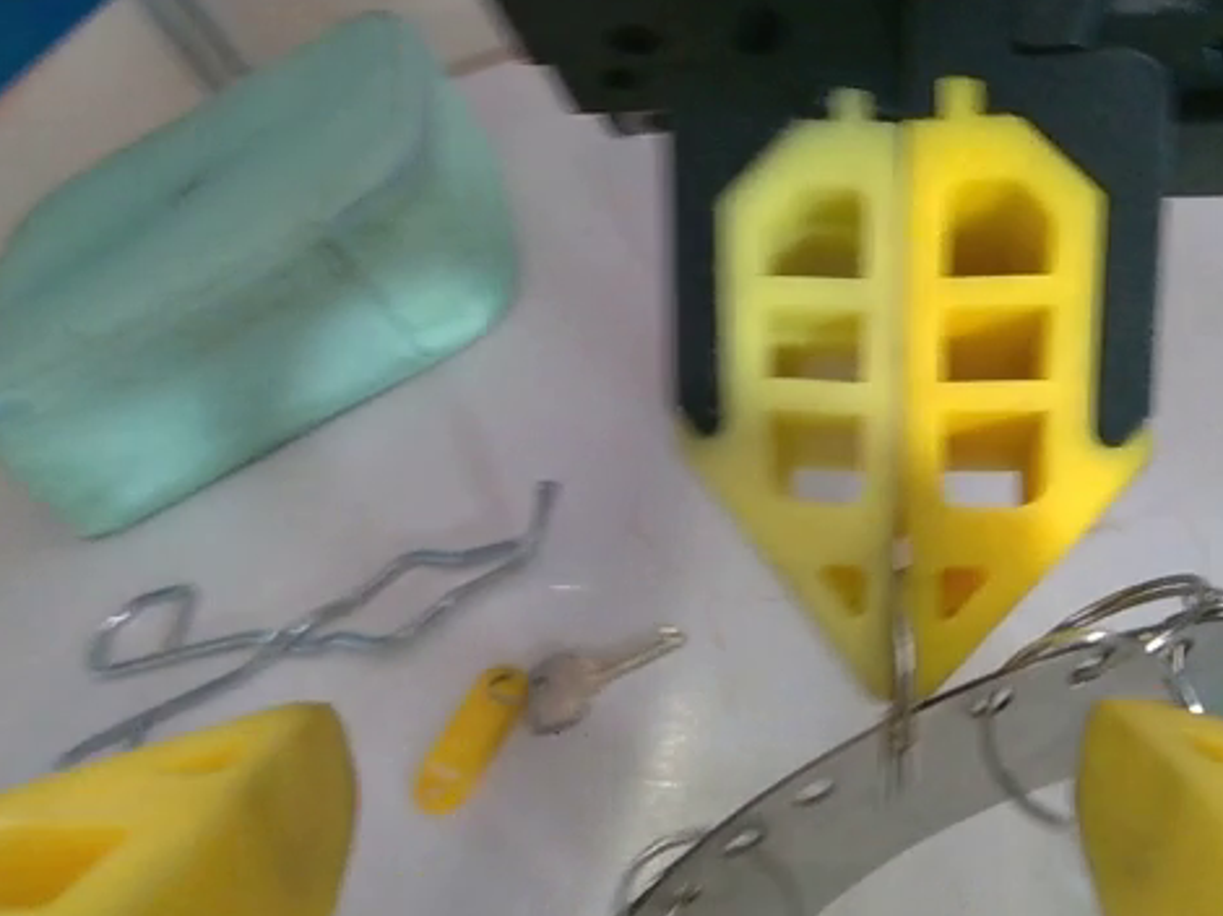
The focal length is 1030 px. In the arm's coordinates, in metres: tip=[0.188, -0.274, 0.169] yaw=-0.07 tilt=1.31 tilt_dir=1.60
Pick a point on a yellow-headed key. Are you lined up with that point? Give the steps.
Yellow-headed key: pixel (500, 716)
Where the gripper would land if lowered vertically: below the image
Offset right in the image ~ -0.134 m
Offset up in the image ~ 0.117 m
Image right, in the arm's axes = (cos(yaw), sin(yaw)) = (cos(-0.07), sin(-0.07)) = (0.998, -0.070)
Image up, in the arm's axes = (-sin(yaw), cos(yaw)) = (0.070, 0.998)
Move = offset right * image right + offset up * image up = -0.134 * (0.998, -0.070) + 0.117 * (0.070, 0.998) = (-0.126, 0.126) m
New position = tip + move = (0.188, -0.274) + (-0.126, 0.126) = (0.062, -0.148) m
Distance to move = sqrt((-0.126)**2 + 0.126**2) = 0.178 m
Lined up (within 0.02 m)? 0.178 >= 0.02, so no
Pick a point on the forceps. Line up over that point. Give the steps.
Forceps: pixel (297, 636)
Where the gripper would land if lowered vertically: below the image
Offset right in the image ~ -0.228 m
Offset up in the image ~ 0.170 m
Image right, in the arm's axes = (cos(yaw), sin(yaw)) = (cos(-0.07), sin(-0.07)) = (0.998, -0.070)
Image up, in the arm's axes = (-sin(yaw), cos(yaw)) = (0.070, 0.998)
Move = offset right * image right + offset up * image up = -0.228 * (0.998, -0.070) + 0.170 * (0.070, 0.998) = (-0.216, 0.186) m
New position = tip + move = (0.188, -0.274) + (-0.216, 0.186) = (-0.028, -0.088) m
Distance to move = sqrt((-0.216)**2 + 0.186**2) = 0.285 m
Lined up before the move (within 0.02 m)? 0.285 >= 0.02, so no
